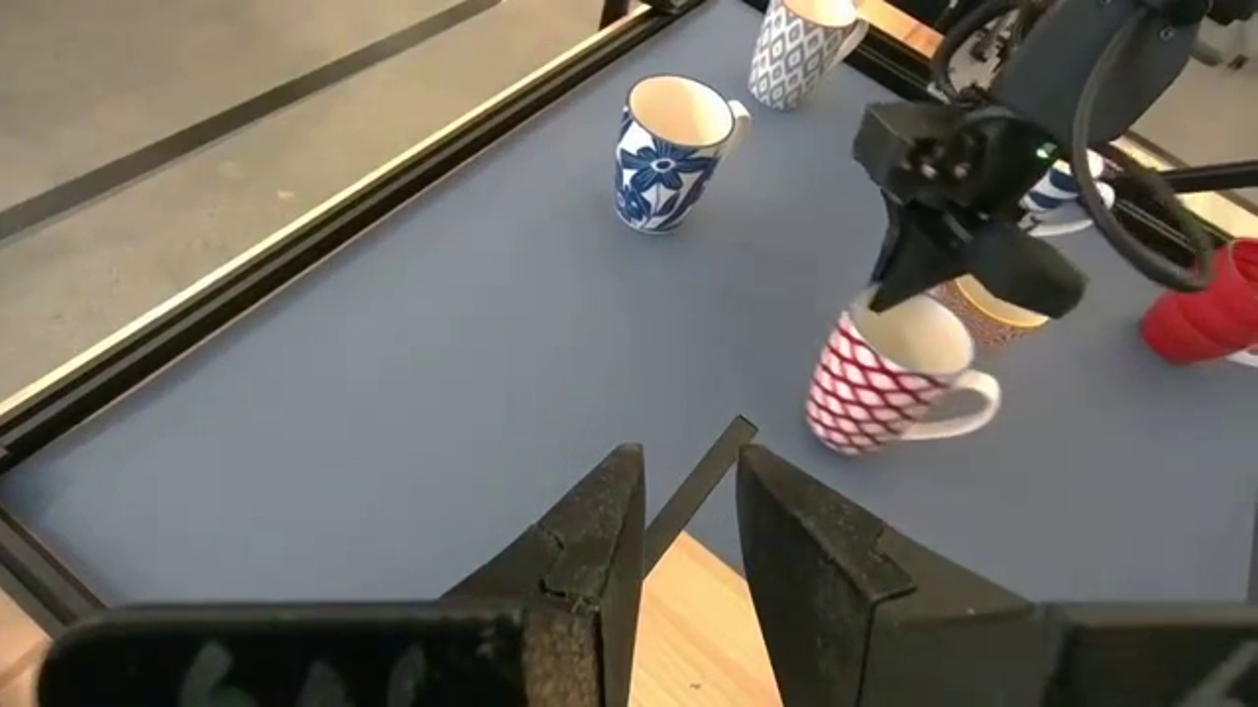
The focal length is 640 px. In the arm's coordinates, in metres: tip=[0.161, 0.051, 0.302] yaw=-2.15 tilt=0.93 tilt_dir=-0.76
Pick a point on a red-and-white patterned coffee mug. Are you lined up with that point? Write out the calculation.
Red-and-white patterned coffee mug: at (897, 354)
Going straight down, the gripper lands at: (530, 671)
Error right in the image ≈ 0.219 m
Error up in the image ≈ 0.186 m
Image right, in the arm's axes = (cos(yaw), sin(yaw)) = (cos(-2.15), sin(-2.15)) = (-0.547, -0.837)
Image up, in the arm's axes = (-sin(yaw), cos(yaw)) = (0.837, -0.547)
Move = error right * image right + error up * image up = 0.219 * (-0.547, -0.837) + 0.186 * (0.837, -0.547) = (0.036, -0.285) m
Target = tip + move = (0.161, 0.051) + (0.036, -0.285) = (0.197, -0.234) m
Length of the move = sqrt(0.036^2 + (-0.285)^2) = 0.287 m
Lined up (within 0.02 m)? 0.287 >= 0.02, so no
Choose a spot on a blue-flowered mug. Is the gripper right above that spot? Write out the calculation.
Blue-flowered mug: at (683, 126)
Going straight down, the gripper lands at: (530, 671)
Error right in the image ≈ 0.080 m
Error up in the image ≈ 0.386 m
Image right, in the arm's axes = (cos(yaw), sin(yaw)) = (cos(-2.15), sin(-2.15)) = (-0.547, -0.837)
Image up, in the arm's axes = (-sin(yaw), cos(yaw)) = (0.837, -0.547)
Move = error right * image right + error up * image up = 0.080 * (-0.547, -0.837) + 0.386 * (0.837, -0.547) = (0.279, -0.278) m
Target = tip + move = (0.161, 0.051) + (0.279, -0.278) = (0.440, -0.227) m
Length of the move = sqrt(0.279^2 + (-0.278)^2) = 0.394 m
Lined up (within 0.02 m)? 0.394 >= 0.02, so no
